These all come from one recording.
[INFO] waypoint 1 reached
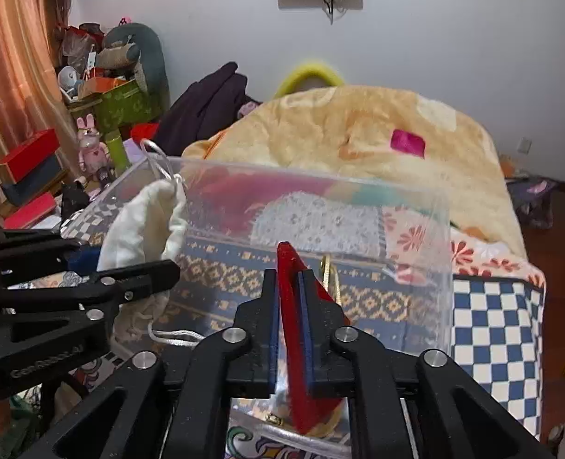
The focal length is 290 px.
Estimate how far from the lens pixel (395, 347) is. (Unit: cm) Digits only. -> 17.3
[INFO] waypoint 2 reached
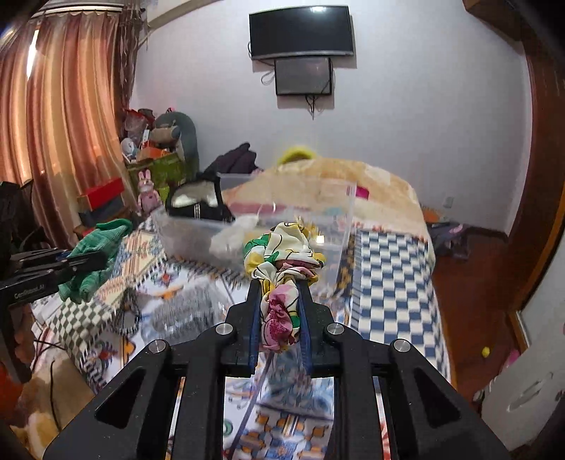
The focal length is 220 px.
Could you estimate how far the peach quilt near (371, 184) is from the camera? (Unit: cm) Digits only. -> 77.1
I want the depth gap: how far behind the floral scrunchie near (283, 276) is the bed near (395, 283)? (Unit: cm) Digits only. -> 11.5
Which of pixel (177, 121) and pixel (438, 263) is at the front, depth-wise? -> pixel (438, 263)
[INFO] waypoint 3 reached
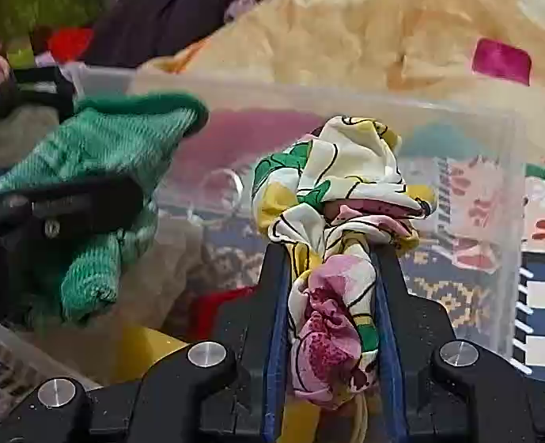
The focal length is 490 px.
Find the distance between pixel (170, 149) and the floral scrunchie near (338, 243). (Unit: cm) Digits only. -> 8.7
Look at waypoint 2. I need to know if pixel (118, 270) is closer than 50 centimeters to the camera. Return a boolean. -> True
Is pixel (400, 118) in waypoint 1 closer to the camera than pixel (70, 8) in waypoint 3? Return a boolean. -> True
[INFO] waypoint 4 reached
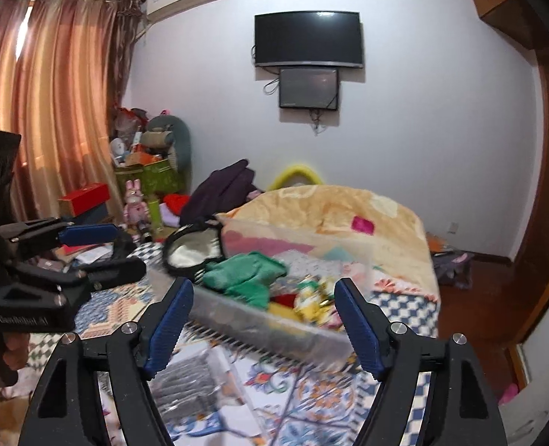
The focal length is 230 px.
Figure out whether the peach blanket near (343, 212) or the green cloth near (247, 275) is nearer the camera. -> green cloth
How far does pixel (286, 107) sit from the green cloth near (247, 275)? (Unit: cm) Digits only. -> 142.8
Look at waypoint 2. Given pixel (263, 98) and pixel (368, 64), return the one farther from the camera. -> pixel (263, 98)
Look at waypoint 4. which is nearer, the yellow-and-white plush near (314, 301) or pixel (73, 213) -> yellow-and-white plush near (314, 301)
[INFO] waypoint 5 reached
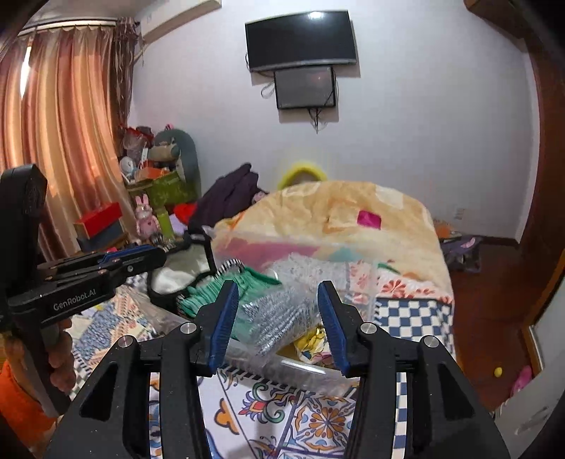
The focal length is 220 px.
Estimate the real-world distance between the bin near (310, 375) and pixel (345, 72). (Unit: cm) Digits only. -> 158.5
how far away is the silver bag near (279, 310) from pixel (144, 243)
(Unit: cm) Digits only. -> 115.3
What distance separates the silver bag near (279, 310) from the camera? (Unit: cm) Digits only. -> 17.3
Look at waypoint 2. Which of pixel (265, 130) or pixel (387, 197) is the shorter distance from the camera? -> pixel (387, 197)
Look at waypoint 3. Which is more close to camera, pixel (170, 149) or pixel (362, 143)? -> pixel (362, 143)
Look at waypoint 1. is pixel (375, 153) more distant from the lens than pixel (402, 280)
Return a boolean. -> True
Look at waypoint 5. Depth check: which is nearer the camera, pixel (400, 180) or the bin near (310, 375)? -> bin near (310, 375)
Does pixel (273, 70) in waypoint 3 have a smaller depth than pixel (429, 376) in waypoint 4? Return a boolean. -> False
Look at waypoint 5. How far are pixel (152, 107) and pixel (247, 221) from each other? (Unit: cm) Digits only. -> 177.4
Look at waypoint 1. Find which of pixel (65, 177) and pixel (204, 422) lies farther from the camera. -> pixel (65, 177)
